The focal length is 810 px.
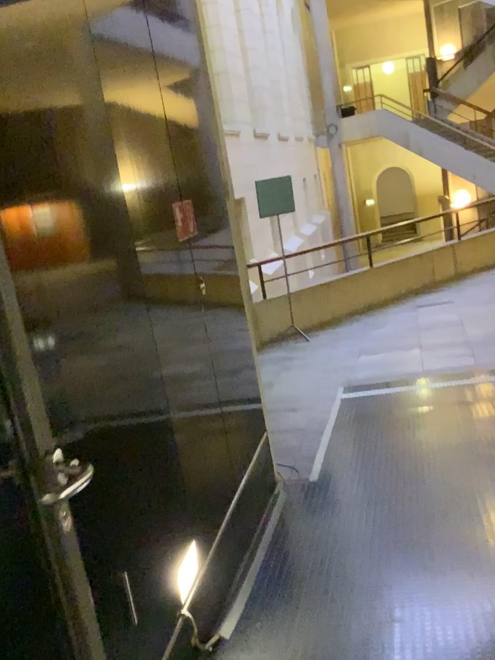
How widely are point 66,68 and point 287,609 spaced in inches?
80.4

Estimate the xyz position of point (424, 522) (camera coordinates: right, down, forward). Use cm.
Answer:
(80, 87, 362)

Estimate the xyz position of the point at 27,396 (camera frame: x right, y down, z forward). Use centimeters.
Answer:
(-38, 12, 140)

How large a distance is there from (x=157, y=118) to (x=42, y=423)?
86.8 inches

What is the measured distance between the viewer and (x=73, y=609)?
1.46 meters

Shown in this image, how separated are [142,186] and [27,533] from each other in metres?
2.04

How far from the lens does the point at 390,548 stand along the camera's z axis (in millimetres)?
3408

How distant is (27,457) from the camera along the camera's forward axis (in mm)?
1403

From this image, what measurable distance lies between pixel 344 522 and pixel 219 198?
178 centimetres

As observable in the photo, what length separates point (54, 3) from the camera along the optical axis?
2.24m

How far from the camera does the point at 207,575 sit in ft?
10.4

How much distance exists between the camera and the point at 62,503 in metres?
1.45

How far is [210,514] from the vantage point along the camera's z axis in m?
3.25

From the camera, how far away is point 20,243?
6.72ft

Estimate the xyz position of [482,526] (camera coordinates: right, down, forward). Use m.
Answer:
(1.02, 0.86, 3.47)

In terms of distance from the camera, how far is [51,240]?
2.15 metres
